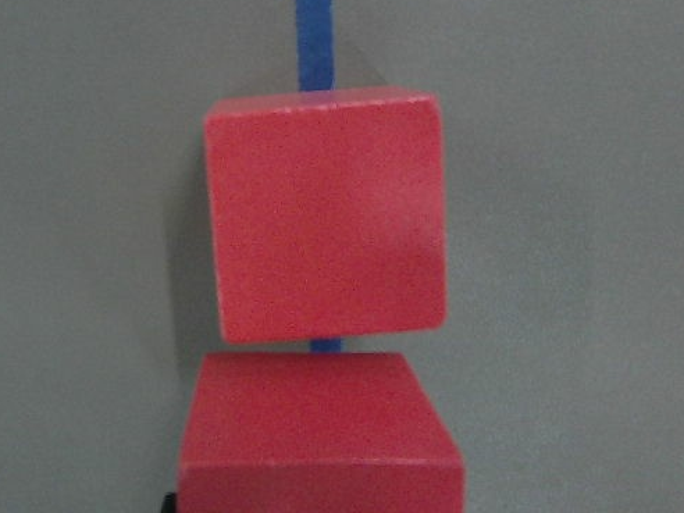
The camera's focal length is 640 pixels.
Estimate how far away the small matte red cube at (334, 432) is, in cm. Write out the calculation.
Real size ~ 5.0 cm
Opposite edges: (185, 432), (448, 432)
Size in the image = 448 - 185 = 263 px
Distance = focal length * real size / size in the image = 640 * 5.0 / 263 = 12.2 cm
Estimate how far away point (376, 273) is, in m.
0.136
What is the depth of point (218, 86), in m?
0.178
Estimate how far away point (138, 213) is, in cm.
18.5
